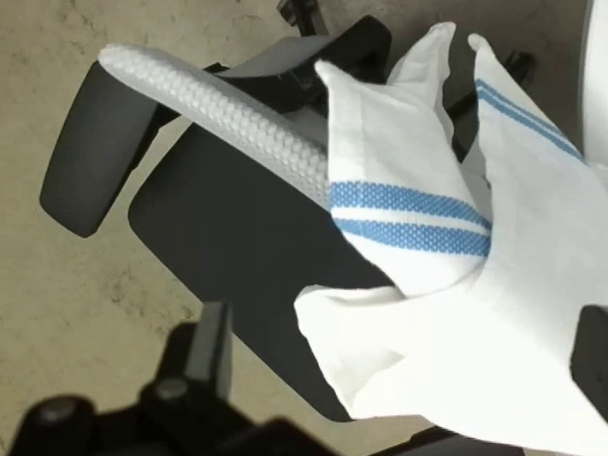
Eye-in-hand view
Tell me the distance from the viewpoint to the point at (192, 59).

around 128.2 cm

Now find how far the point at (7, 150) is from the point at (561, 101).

around 119.0 cm

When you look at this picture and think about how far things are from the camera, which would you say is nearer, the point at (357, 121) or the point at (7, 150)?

the point at (357, 121)

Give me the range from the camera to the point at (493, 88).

around 33.8 cm

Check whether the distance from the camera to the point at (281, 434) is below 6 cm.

no

